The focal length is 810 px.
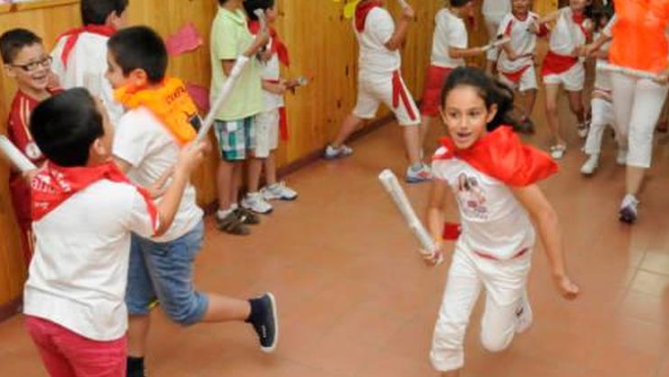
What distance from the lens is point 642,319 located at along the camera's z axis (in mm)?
3401

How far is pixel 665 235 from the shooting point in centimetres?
425

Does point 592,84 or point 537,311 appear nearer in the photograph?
point 537,311

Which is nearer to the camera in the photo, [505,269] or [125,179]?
[125,179]

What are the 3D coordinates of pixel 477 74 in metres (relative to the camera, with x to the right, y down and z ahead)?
(0.43, -0.34, 2.44)

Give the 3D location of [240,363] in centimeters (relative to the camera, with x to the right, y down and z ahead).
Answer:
(-36, 67, 314)

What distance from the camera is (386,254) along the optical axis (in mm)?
4074

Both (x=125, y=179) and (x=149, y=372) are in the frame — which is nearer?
(x=125, y=179)

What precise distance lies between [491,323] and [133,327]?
1258 millimetres

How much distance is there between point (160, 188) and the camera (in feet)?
8.38

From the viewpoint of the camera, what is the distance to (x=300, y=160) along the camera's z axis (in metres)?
5.33

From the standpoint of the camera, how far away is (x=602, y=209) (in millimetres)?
4608

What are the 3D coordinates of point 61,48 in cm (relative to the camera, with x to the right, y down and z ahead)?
(-108, -55, 324)

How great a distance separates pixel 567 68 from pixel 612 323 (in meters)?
2.53

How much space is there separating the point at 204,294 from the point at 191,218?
359 millimetres

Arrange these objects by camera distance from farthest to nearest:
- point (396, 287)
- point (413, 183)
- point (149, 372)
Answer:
point (413, 183)
point (396, 287)
point (149, 372)

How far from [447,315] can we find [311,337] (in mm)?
870

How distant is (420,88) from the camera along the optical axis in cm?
672

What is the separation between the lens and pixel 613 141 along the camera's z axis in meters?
5.92

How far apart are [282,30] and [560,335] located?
2.50 m

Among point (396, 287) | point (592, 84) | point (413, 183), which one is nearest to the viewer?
point (396, 287)

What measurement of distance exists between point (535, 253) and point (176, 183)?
2382 millimetres

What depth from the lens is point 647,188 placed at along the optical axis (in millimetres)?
4951
